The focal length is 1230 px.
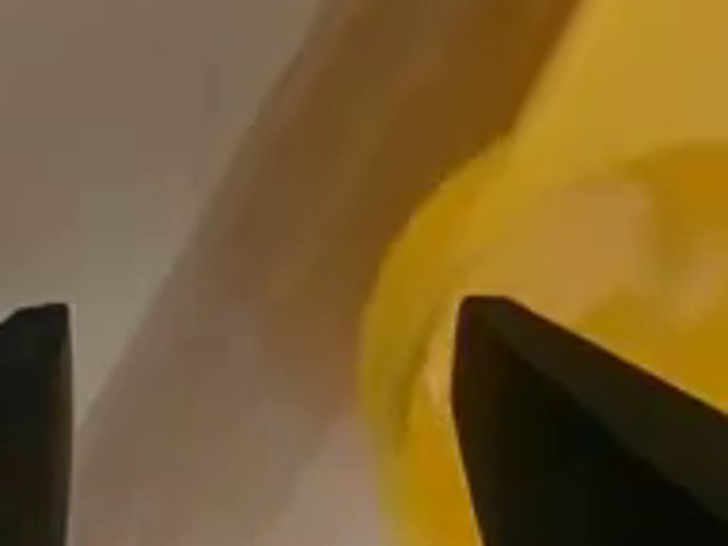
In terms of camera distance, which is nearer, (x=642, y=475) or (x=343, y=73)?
(x=642, y=475)

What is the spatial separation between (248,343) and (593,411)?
5.0 centimetres

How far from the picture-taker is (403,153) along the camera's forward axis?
0.402ft

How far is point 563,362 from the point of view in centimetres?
9.2

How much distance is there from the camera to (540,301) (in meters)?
0.123

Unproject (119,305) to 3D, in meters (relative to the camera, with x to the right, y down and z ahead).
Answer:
(-0.024, 0.003, 0.118)

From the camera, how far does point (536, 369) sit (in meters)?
0.090

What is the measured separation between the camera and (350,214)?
124 mm

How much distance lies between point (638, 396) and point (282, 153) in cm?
4.4

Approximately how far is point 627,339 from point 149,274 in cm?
4.6

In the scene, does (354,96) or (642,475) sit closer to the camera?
(642,475)

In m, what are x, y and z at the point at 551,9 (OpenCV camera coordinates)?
(0.017, -0.025, 0.119)

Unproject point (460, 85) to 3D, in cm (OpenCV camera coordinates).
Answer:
(0.9, -1.8, 12.1)

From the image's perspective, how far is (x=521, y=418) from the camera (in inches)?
3.57

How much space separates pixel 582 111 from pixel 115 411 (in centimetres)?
5.4

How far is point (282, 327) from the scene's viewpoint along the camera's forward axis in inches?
5.01

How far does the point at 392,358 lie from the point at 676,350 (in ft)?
0.094

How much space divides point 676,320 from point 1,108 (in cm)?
6.7

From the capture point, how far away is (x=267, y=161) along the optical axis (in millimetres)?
117

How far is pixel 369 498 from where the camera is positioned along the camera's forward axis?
0.143 m
